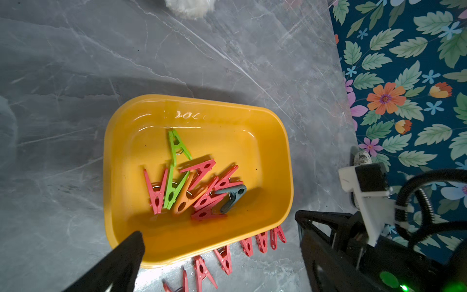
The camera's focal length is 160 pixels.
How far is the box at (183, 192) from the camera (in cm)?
20.0
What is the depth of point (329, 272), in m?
0.080
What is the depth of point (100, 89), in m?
0.208
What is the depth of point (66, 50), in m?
0.198
